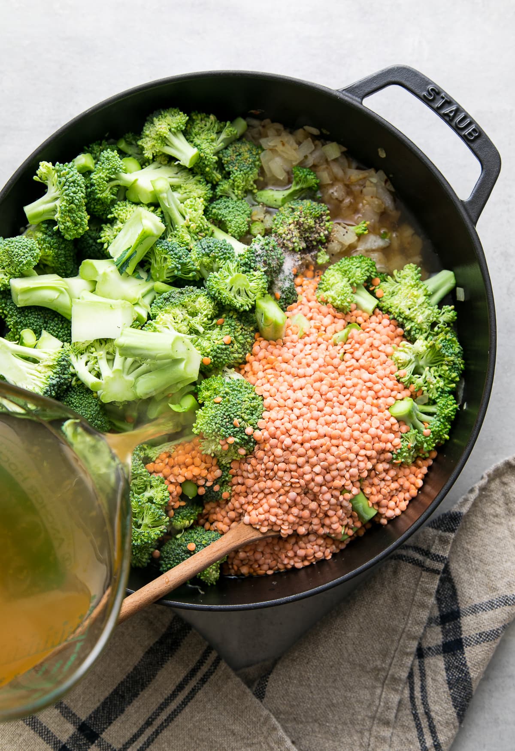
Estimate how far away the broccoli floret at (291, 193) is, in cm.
80.0
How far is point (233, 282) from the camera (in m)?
0.76
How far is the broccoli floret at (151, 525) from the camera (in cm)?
75.6
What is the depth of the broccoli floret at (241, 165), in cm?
79.3
